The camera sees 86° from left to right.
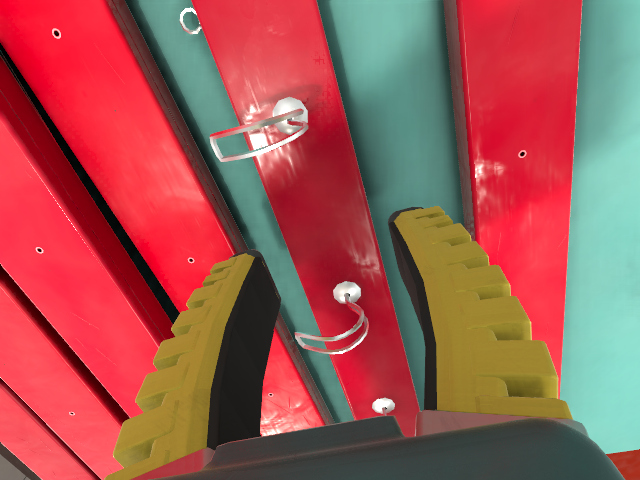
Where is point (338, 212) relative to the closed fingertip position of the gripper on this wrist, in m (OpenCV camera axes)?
(0.004, -0.024, 0.021)

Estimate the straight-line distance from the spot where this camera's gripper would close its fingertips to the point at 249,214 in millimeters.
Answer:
65

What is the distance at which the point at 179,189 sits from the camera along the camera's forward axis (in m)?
0.158

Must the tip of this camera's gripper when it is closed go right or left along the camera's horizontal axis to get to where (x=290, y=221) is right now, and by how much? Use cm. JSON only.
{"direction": "left", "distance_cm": 1.9}

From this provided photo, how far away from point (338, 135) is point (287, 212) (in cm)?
4.2

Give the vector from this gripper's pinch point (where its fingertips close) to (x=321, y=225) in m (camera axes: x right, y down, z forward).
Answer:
(-0.004, -0.018, 0.025)

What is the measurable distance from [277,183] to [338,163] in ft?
0.095

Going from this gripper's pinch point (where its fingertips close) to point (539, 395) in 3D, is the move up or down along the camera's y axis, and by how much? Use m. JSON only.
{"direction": "down", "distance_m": 0.016}

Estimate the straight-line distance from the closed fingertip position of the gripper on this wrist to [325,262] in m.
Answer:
0.034

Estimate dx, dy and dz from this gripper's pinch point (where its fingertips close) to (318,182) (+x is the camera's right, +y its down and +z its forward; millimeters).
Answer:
(-5, -37, 15)

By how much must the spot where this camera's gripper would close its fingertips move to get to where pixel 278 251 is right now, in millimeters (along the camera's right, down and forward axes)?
(-28, -4, 53)

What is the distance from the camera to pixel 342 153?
149mm

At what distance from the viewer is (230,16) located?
0.416 ft

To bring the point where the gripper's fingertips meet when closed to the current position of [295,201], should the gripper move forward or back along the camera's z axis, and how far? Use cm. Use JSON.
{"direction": "forward", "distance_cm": 1.9}

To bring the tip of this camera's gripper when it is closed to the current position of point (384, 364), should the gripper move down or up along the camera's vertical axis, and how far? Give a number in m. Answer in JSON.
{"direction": "down", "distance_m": 0.064}

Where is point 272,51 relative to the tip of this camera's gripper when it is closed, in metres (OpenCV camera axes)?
(-0.023, -0.083, -0.008)

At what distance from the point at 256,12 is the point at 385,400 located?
8.53 inches

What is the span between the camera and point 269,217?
183 mm

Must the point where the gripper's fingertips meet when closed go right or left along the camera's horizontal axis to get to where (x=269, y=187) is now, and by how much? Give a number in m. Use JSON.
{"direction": "left", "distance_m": 0.028}

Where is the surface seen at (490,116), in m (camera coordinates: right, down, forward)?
(0.070, -0.050, 0.140)
